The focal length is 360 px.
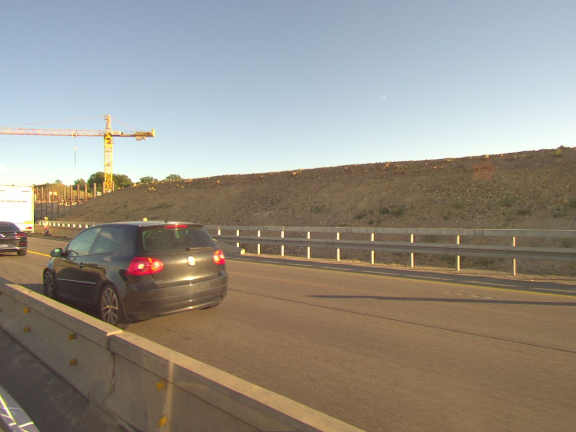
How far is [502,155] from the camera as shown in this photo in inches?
748

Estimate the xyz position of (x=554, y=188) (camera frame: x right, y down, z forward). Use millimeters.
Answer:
(10895, -1111, 14852)

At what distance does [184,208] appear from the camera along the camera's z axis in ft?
98.1

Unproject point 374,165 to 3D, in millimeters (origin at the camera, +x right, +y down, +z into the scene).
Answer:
(5641, -3174, 23411)

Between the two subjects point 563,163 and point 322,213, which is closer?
point 563,163

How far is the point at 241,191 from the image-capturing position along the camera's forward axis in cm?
2837

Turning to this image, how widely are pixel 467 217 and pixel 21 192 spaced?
1153 inches

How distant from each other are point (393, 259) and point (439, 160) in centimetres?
987

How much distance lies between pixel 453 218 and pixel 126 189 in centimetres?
3922

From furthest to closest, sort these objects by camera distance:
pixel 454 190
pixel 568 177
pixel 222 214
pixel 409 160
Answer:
pixel 222 214 → pixel 409 160 → pixel 454 190 → pixel 568 177

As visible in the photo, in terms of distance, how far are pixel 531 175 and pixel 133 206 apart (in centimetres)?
3264

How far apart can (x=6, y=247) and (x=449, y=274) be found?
1423 cm

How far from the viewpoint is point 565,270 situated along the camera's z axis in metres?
11.0

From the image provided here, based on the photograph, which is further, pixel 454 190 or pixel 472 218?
pixel 454 190

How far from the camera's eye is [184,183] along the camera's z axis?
36.0 m

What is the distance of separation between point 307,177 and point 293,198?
259 cm

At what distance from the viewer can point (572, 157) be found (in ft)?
52.9

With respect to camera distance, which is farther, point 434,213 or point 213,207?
point 213,207

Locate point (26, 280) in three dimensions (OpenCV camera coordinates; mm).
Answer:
(-6507, 1550, 8823)

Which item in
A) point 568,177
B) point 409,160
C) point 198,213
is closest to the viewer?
point 568,177

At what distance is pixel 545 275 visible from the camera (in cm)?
933

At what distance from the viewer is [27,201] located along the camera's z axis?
26.4 m

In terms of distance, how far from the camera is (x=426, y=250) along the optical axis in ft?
34.2
